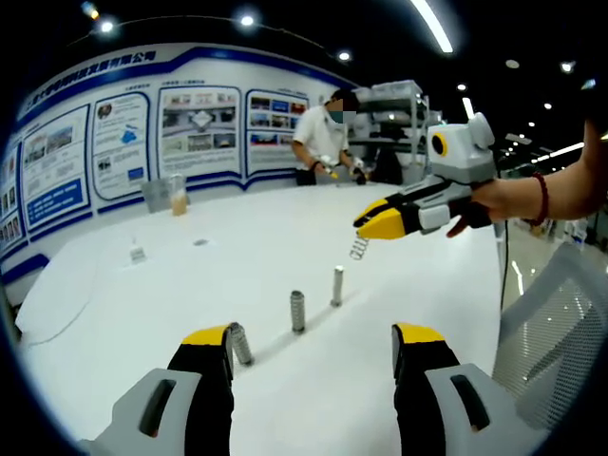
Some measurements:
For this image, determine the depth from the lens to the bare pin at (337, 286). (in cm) 25 cm or so.
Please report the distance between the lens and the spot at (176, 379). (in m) Roughly 0.05 m from the viewpoint.
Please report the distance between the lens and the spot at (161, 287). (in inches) Depth: 11 in.
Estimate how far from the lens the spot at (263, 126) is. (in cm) About 217 cm.
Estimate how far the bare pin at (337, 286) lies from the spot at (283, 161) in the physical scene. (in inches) I get 99 in.
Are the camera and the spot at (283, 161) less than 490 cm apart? Yes
